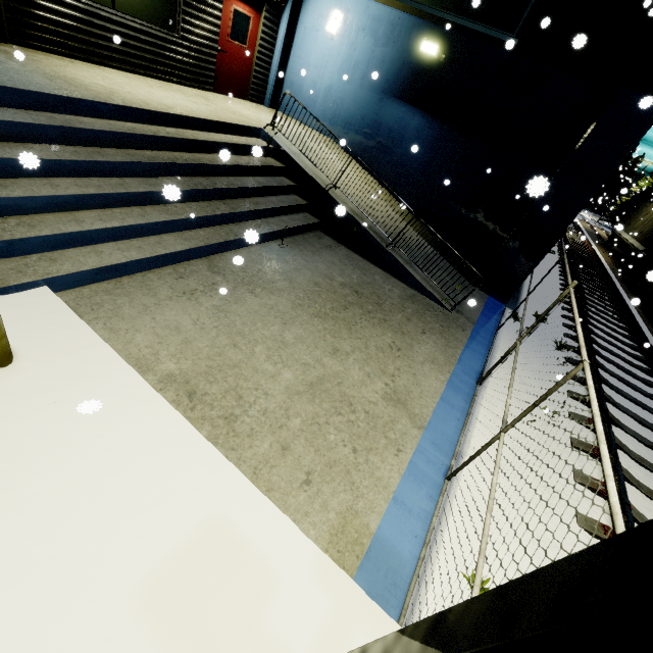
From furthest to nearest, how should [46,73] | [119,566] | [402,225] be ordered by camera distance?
[402,225]
[46,73]
[119,566]

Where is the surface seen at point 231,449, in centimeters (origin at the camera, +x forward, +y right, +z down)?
(326, -95, 123)

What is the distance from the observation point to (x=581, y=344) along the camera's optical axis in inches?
115

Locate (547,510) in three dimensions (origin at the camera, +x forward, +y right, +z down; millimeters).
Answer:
(4074, 2756, 2298)

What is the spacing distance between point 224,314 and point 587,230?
45167 millimetres

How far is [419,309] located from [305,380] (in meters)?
3.74

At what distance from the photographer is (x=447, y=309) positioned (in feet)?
24.7

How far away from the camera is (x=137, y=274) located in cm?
473

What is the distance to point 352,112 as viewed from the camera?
10391mm

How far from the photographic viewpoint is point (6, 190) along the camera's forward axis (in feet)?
13.0

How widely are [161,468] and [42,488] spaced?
30.9 inches

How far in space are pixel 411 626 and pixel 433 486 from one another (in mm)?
2676

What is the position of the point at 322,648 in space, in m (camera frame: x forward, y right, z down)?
(2.28, -0.02, 2.24)

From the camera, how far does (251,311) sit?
16.4 ft

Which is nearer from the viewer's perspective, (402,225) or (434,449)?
(434,449)

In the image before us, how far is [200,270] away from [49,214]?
6.49ft

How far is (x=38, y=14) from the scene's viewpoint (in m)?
6.07

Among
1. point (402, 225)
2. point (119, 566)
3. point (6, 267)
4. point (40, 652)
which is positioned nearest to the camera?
point (40, 652)

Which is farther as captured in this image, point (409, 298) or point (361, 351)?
point (409, 298)

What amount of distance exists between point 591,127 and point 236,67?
965cm

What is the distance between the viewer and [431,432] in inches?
174

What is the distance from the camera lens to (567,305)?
1098 centimetres

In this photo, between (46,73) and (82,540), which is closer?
(82,540)
